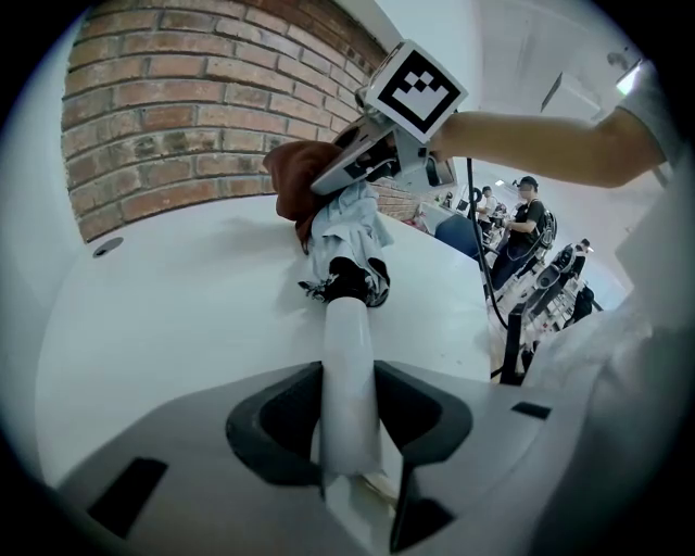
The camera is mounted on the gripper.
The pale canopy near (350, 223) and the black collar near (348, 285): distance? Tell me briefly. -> From the pale canopy near (350, 223) to the black collar near (348, 285) it is 0.067 meters.
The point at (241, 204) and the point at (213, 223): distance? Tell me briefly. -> From the point at (241, 204) to the point at (213, 223) it is 0.130 meters.
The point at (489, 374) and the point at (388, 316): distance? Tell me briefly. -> From the point at (489, 374) to the point at (388, 316) it is 0.136 meters.
